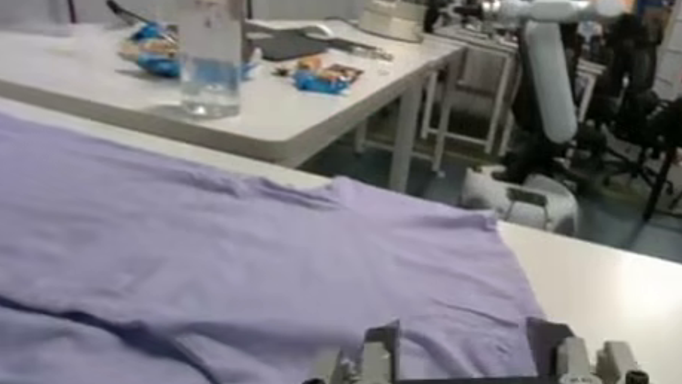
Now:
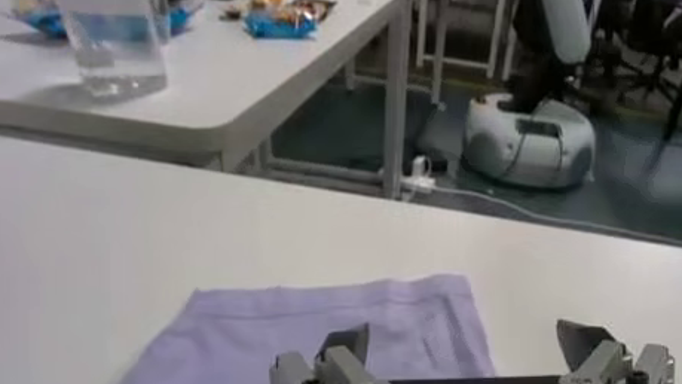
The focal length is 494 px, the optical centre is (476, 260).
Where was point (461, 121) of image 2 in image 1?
[458, 186]
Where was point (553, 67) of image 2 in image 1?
[542, 145]
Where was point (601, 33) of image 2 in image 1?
[590, 122]
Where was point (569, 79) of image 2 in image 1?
[560, 160]
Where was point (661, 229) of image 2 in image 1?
hidden
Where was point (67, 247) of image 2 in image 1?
[190, 194]
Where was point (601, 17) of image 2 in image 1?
[591, 108]
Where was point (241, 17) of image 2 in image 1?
[288, 74]
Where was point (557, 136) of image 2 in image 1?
[543, 205]
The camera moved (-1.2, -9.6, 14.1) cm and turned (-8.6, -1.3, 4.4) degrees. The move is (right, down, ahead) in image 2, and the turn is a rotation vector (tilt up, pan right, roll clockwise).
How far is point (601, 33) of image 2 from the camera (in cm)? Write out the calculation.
Match in image 1: (590, 122)
Lens distortion: small
Corrected for the turn = (590, 122) rotated by (8.6, 1.3, -4.4) degrees = (594, 27)
Shift in x = 594 - 601 = -7 px, too small to triangulate
Depth by eye ≈ 339.8 cm
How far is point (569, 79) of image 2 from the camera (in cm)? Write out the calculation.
Match in image 1: (560, 160)
Lens distortion: small
Corrected for the turn = (560, 160) rotated by (8.6, 1.3, -4.4) degrees = (564, 72)
Shift in y = 72 - 79 = -7 px, too small to triangulate
Depth by eye ≈ 344.4 cm
